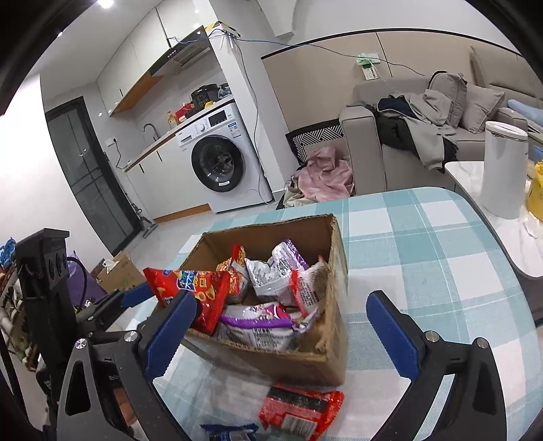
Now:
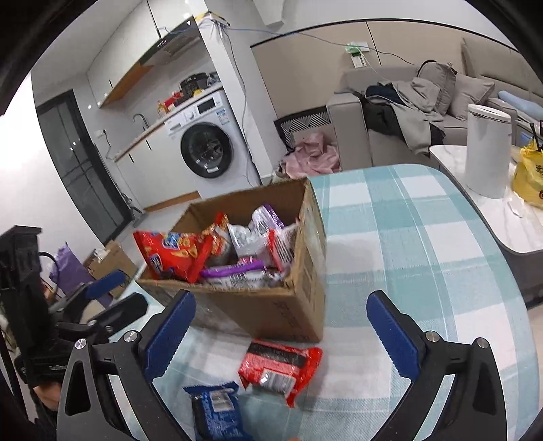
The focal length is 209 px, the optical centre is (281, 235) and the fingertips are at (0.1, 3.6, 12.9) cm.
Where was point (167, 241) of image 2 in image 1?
[182, 282]
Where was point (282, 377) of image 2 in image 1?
[304, 422]
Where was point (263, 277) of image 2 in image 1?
[290, 334]
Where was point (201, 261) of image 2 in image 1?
[219, 303]
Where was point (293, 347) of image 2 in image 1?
[314, 392]
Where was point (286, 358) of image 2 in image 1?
[307, 403]
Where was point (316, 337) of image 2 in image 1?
[338, 382]
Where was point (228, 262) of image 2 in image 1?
[245, 297]
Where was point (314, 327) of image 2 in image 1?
[338, 377]
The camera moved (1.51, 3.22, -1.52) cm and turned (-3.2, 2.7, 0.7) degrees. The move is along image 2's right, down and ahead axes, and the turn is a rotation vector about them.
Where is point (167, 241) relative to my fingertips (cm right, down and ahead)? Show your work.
In image 1: (182, 282)
Lens distortion: too large to triangulate
Depth ≈ 21.2 cm
Right of the camera ≈ -12.9 cm
Down from the camera ≈ 0.8 cm
Offset = (right, down, depth) − fingertips = (-12.9, 0.8, 21.2) − (0.1, 3.6, 12.9) = (-13.0, -2.8, 8.3) cm
Is that point where the fingertips would close? no
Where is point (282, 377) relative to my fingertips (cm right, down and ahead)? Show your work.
In image 1: (304, 422)
Lens distortion: too large to triangulate
Depth ≈ 15.2 cm
Right of the camera ≈ 0.1 cm
Down from the camera ≈ 12.5 cm
Offset = (right, down, depth) − fingertips = (0.1, 12.5, 15.2) − (0.1, 3.6, 12.9) = (0.0, 8.9, 2.3) cm
Is that point where the fingertips would close? no
